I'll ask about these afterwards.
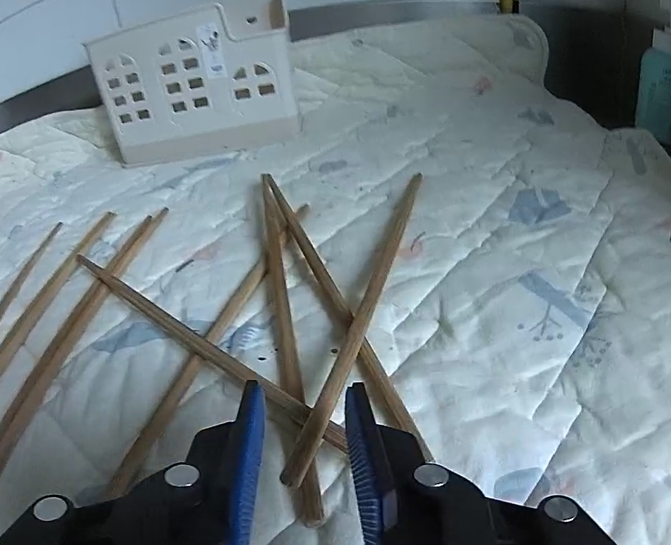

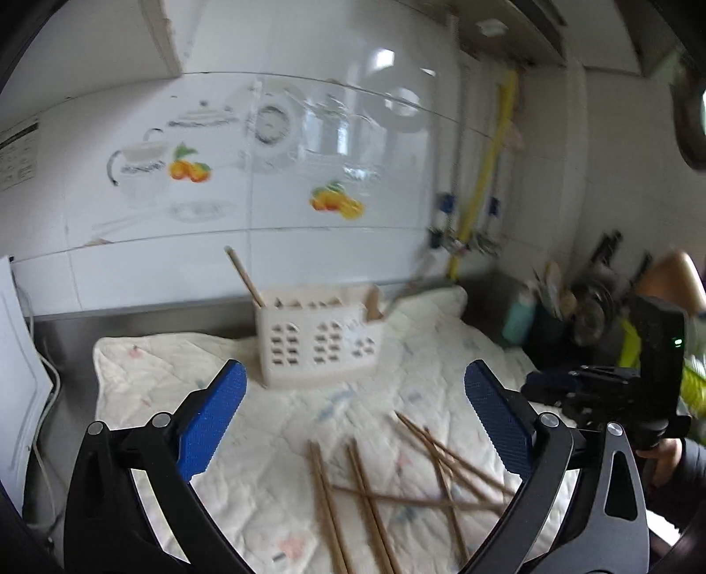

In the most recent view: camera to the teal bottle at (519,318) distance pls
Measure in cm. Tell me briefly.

I'd estimate 56.7 cm.

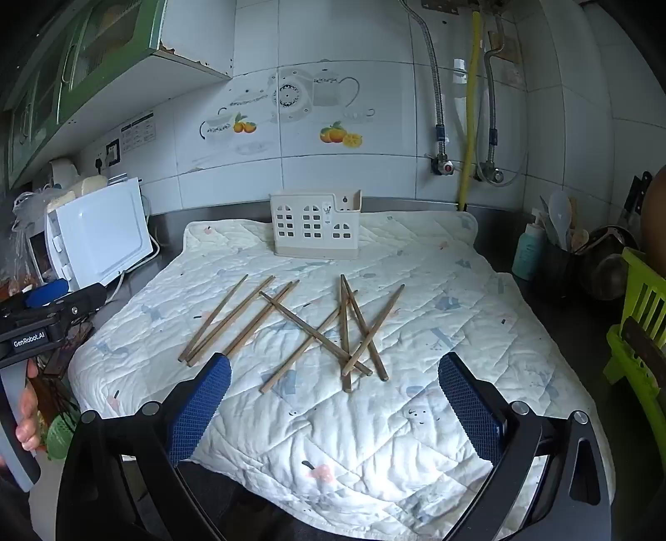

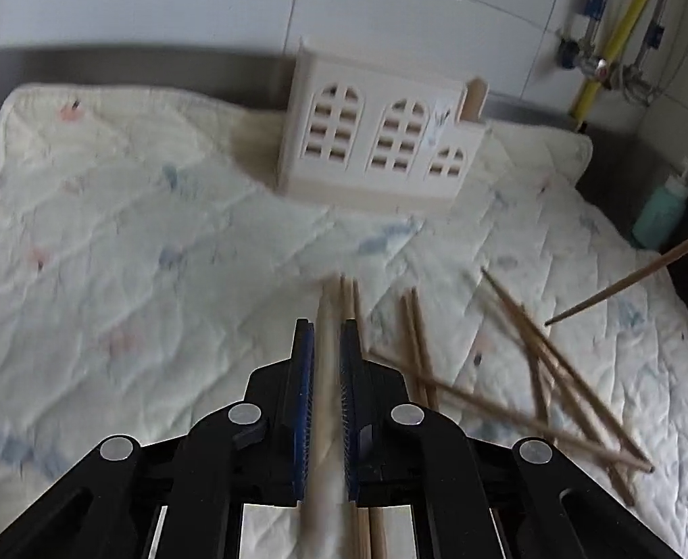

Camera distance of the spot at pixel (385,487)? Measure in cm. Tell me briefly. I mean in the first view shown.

7.4 cm, roughly.

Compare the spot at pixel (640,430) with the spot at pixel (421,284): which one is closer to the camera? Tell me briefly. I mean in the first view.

That's the spot at pixel (640,430).

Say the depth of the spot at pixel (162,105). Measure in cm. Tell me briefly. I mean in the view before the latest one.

The spot at pixel (162,105) sits about 49.3 cm away.

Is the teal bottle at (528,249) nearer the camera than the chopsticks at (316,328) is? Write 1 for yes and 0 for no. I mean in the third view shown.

0

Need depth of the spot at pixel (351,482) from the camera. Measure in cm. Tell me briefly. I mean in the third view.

That's 17.6 cm.

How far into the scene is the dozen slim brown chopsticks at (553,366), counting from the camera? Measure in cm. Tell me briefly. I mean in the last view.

I'd estimate 29.3 cm.

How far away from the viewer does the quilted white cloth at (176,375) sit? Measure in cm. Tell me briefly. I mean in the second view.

Around 35.3 cm.

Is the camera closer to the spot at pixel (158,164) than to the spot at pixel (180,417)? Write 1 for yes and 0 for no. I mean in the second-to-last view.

0

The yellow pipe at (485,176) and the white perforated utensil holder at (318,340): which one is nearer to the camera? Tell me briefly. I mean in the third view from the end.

The white perforated utensil holder sits closer.

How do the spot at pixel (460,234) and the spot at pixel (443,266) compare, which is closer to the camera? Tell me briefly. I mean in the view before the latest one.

the spot at pixel (443,266)

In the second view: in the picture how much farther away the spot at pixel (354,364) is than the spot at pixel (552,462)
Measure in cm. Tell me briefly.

37.4 cm, approximately.

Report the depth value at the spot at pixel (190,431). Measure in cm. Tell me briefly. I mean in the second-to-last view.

Somewhere near 6.6 cm.

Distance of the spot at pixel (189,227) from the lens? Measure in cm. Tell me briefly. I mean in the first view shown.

It's 28.6 cm away.

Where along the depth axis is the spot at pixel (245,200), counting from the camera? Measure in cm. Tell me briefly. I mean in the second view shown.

Roughly 37.0 cm.

